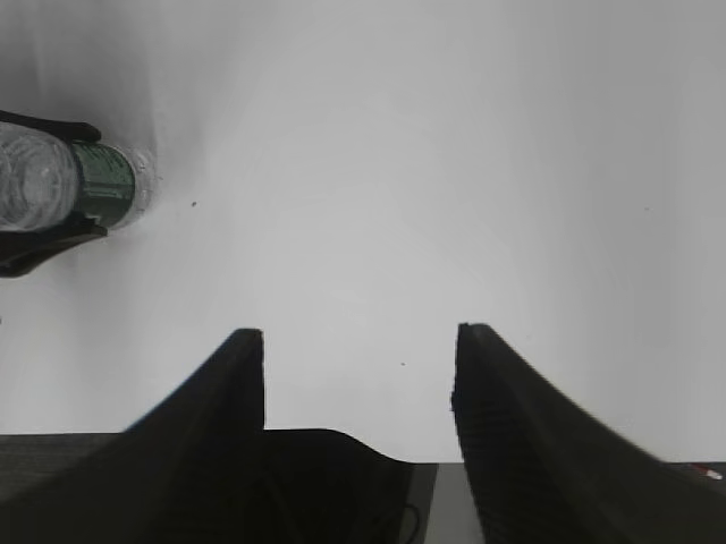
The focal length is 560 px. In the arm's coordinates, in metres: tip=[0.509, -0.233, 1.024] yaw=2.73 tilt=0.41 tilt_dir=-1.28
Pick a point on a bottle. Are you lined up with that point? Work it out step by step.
Bottle: at (53, 178)
Spot straight below the gripper: (455, 247)
Error right in the image ≈ -0.204 m
Error up in the image ≈ 0.043 m
Image right, in the arm's axes = (cos(yaw), sin(yaw)) = (cos(2.73), sin(2.73)) = (-0.916, 0.400)
Image up, in the arm's axes = (-sin(yaw), cos(yaw)) = (-0.400, -0.916)
Move = error right * image right + error up * image up = -0.204 * (-0.916, 0.400) + 0.043 * (-0.400, -0.916) = (0.170, -0.121) m
Goal = tip + move = (0.509, -0.233) + (0.170, -0.121) = (0.679, -0.354) m
Distance to move = sqrt(0.170^2 + (-0.121)^2) = 0.209 m
Lined up (within 0.02 m)? 0.209 >= 0.02, so no
